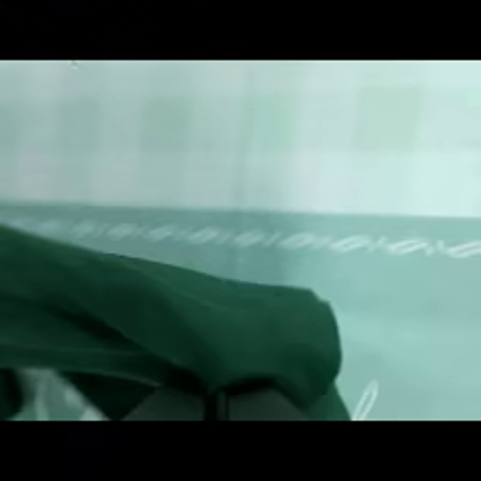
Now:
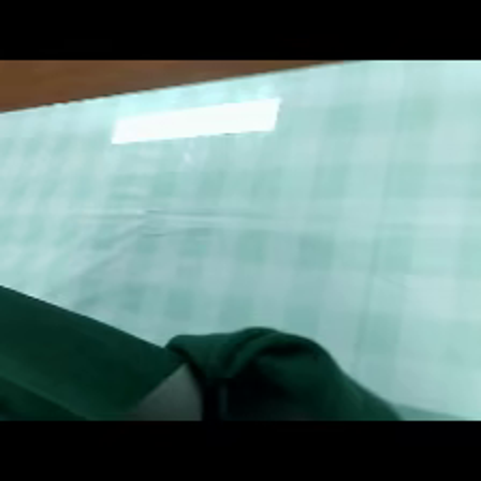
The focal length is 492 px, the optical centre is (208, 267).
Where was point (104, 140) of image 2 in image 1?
out of view
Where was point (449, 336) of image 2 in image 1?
[356, 130]
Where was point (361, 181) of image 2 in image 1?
out of view
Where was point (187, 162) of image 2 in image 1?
out of view
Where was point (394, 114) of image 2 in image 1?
out of view
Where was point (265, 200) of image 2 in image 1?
out of view
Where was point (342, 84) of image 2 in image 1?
out of view
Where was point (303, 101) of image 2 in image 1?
out of view
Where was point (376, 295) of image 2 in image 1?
[261, 91]
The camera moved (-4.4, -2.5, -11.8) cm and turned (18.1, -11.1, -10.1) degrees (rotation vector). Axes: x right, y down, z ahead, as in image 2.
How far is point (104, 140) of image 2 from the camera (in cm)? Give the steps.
In image 1: out of view, so can't triangulate
Depth ~ 75.6 cm
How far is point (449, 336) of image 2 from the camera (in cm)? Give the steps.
In image 1: (356, 130)
Lens distortion: small
With the camera's turn undone = (356, 130) rotated by (-18.1, 11.1, 10.1) degrees = (471, 322)
Parallax in x = 471 - 449 = 22 px
Pixels from centre = 471 - 208 = 263 px
Depth = (focal length * move right - pixels from centre * move ahead) / parallax = (492 * (-4.4) - 263 * (-11.8)) / 22 = (-2164.8 - (-3103.4)) / 22 = 938.6 / 22 = 42.7 cm
